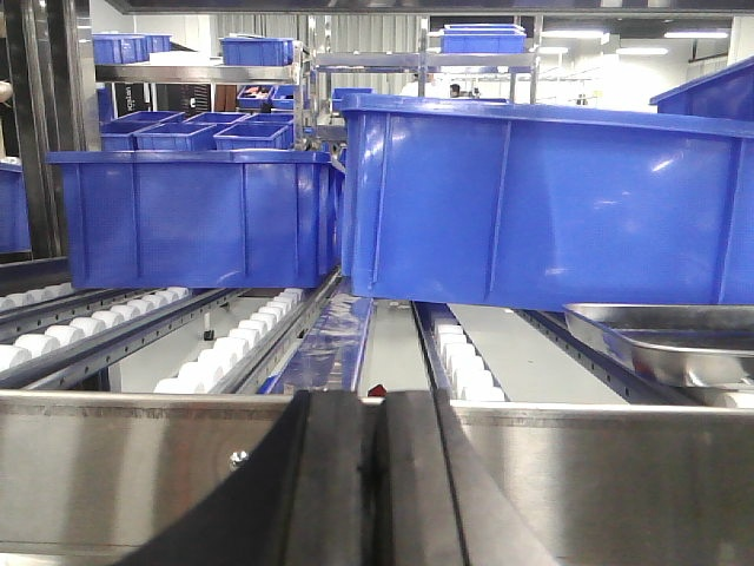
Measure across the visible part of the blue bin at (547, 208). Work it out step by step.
Real size ≈ 17.1 cm
Endpoints: (541, 309), (554, 107)
Apparent size = √((554 − 541)² + (309 − 107)²) = 202 px
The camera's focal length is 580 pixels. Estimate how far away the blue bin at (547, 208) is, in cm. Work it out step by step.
Depth = focal length × real size / apparent size = 580 × 17.1 / 202 = 49.1 cm
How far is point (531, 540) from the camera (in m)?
0.07
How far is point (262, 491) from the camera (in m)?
0.08
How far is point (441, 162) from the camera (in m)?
0.49
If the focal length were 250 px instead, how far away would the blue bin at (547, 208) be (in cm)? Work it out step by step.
Depth = focal length × real size / apparent size = 250 × 17.1 / 202 = 21.2 cm
